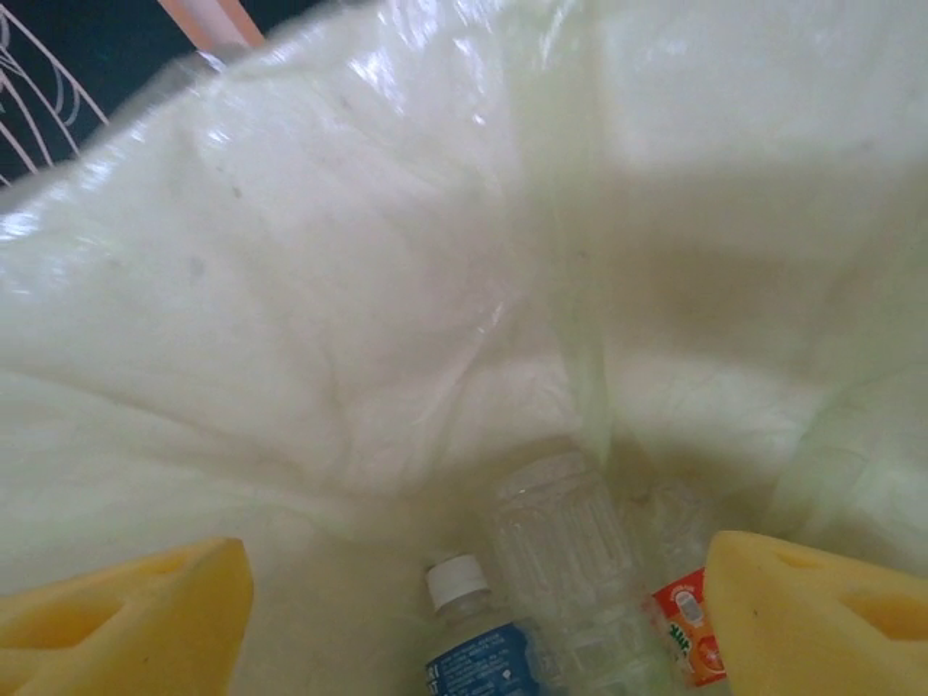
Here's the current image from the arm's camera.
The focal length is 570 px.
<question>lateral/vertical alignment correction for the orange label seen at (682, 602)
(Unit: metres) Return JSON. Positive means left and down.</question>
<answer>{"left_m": -0.097, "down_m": 0.143}</answer>
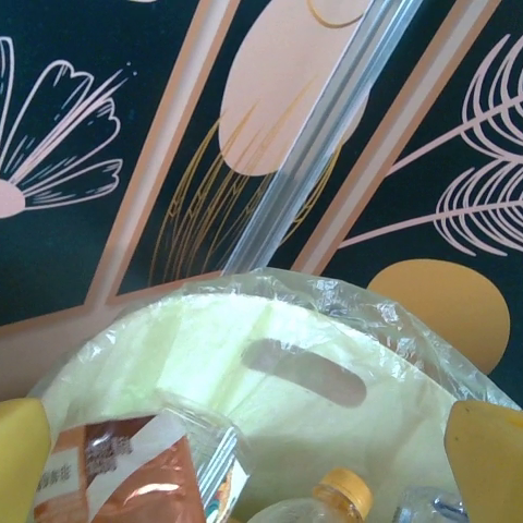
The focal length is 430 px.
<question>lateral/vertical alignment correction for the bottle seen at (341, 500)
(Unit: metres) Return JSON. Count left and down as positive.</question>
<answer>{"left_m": -0.054, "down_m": 0.150}</answer>
